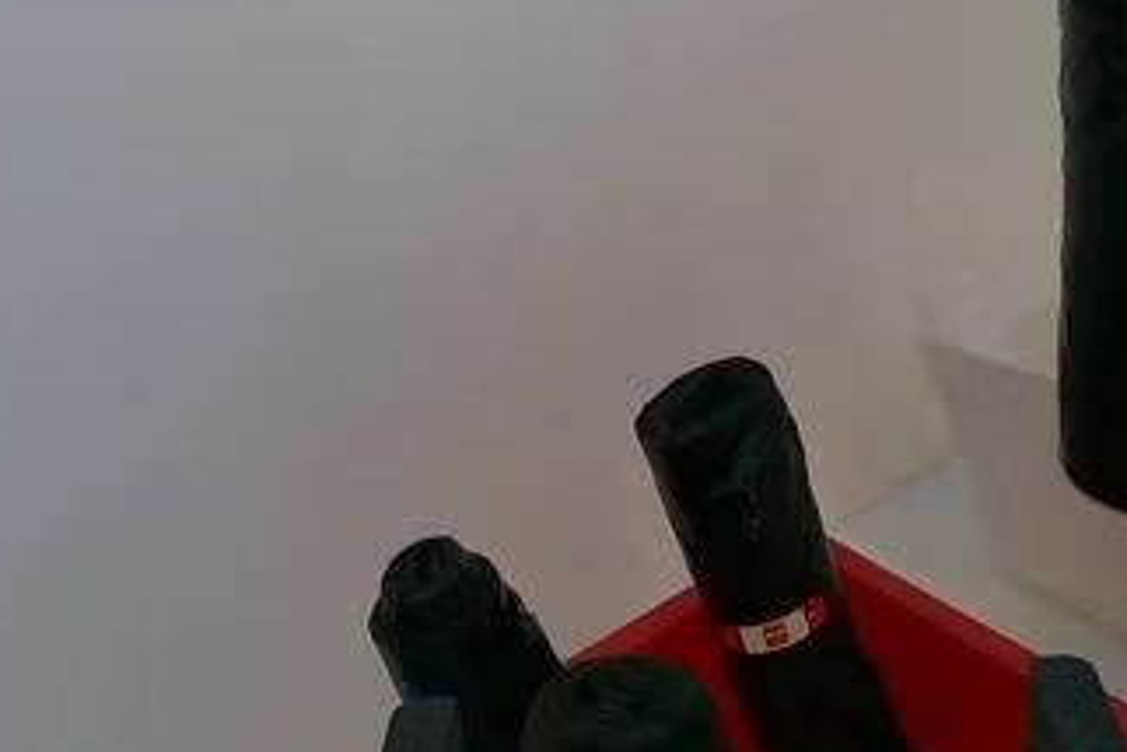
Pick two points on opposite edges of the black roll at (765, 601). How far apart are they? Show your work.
Actual size ≈ 3.8 cm
Edge pixels: (715, 621), (833, 576)
Apparent size = √((833 - 715)² + (621 - 576)²) = 126 px
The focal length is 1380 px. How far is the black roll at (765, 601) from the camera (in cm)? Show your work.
Distance from the camera = focal length × actual size / apparent size = 1380 × 3.8 / 126 = 41.6 cm
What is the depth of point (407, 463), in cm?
52.5
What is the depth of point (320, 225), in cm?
49.3
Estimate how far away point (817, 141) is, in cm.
59.2
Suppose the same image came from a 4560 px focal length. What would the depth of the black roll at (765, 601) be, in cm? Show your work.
Distance from the camera = focal length × actual size / apparent size = 4560 × 3.8 / 126 = 137.5 cm
